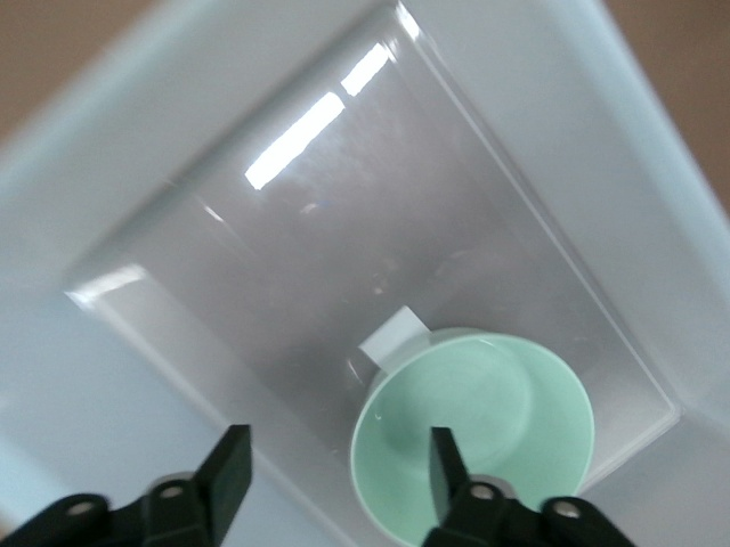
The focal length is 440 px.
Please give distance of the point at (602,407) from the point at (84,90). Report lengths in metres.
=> About 0.330m, straight-line.
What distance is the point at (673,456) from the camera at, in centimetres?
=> 26.6cm or so.
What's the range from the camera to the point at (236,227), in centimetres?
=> Its depth is about 22.9cm.
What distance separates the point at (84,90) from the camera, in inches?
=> I'd estimate 8.2in.
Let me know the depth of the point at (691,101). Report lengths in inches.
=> About 9.1in from the camera.
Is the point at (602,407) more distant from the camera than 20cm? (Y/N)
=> Y.
